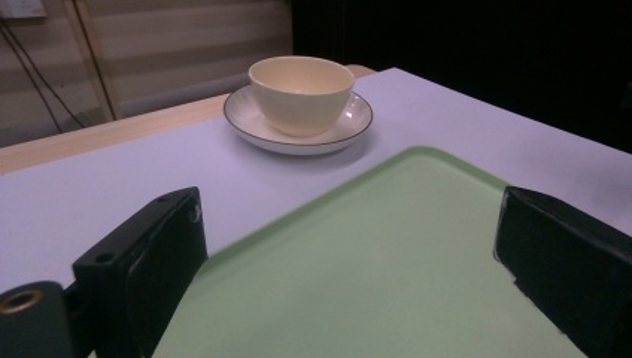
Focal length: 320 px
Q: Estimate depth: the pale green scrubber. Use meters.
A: no pale green scrubber in view
Q: Find a bowl and give the pixel.
A: <300, 84>
Q: does the camera sit more than 0.17 m from point <29, 239>
A: yes
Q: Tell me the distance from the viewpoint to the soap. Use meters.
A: no soap visible
